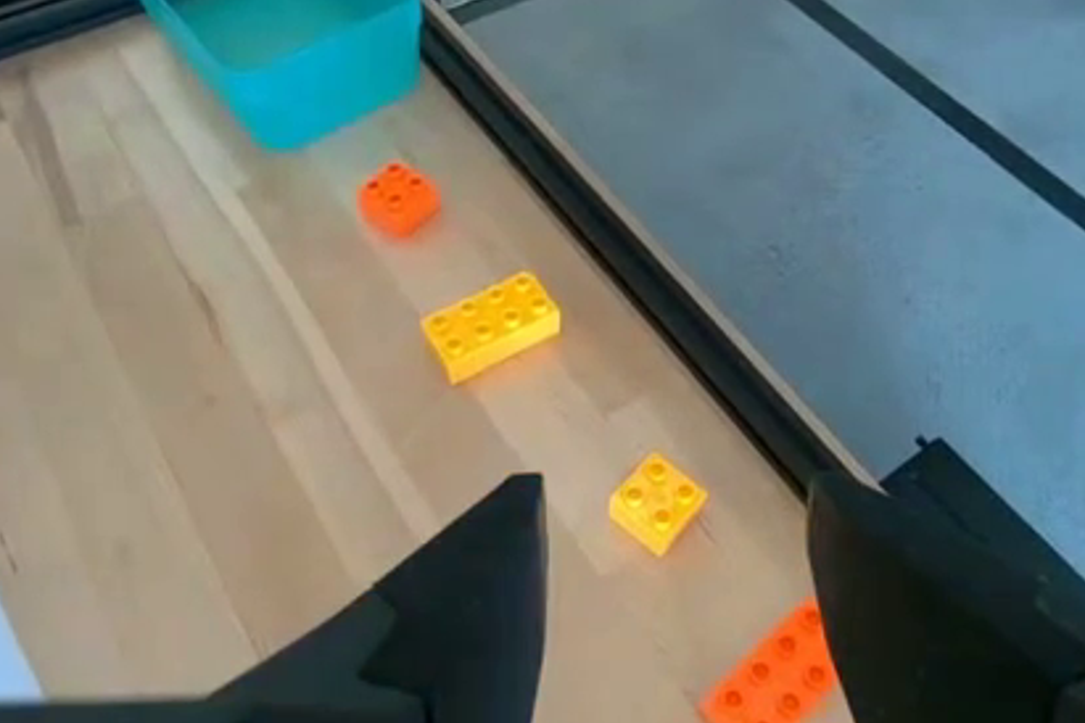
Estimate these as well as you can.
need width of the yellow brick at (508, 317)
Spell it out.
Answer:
thirty-seven millimetres
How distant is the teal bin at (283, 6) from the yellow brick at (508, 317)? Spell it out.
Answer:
three hundred nineteen millimetres
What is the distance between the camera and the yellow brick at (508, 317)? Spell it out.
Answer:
four hundred forty-three millimetres
